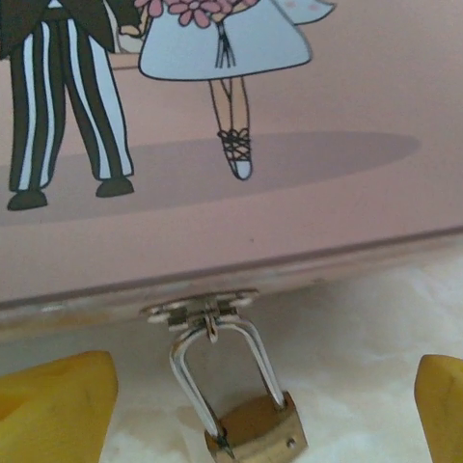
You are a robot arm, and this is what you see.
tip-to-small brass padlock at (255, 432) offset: 3 mm to the left; 38 mm down; 12 mm forward
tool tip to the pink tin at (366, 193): 51 mm
